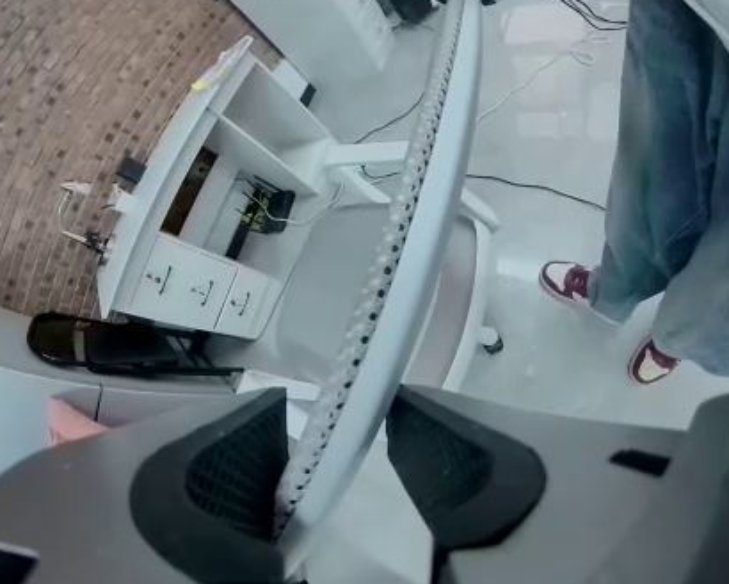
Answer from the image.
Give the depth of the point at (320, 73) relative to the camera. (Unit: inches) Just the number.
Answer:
58
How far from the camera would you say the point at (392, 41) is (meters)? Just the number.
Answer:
1.34
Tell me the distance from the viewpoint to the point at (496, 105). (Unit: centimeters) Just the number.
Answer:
93
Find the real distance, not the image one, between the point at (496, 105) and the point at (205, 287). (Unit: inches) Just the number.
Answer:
57
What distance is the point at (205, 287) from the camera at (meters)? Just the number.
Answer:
0.99
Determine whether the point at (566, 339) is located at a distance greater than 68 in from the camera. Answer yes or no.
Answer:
No
